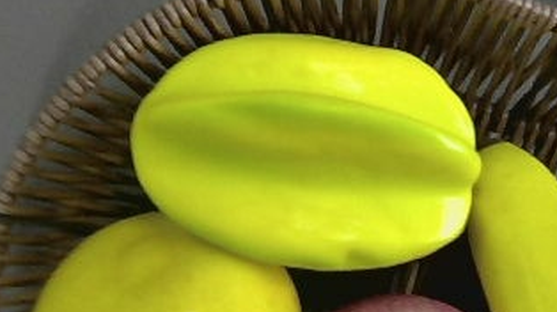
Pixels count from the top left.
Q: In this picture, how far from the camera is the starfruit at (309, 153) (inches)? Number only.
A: 8.9
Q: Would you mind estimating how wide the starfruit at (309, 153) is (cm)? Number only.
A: 6.7
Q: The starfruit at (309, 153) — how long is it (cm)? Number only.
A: 9.9
